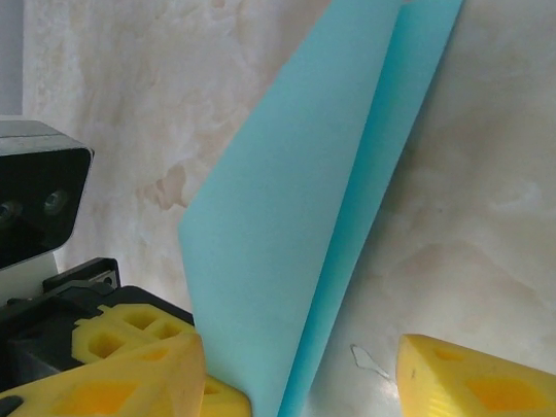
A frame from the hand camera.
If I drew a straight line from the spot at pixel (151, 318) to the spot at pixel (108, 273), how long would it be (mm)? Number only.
54

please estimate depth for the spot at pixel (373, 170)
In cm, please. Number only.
13.1

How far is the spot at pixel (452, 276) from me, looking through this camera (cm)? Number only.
11.6

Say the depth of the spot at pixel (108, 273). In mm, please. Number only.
197

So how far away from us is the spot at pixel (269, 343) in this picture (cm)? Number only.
13.2

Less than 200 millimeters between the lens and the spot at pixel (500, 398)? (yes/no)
Yes

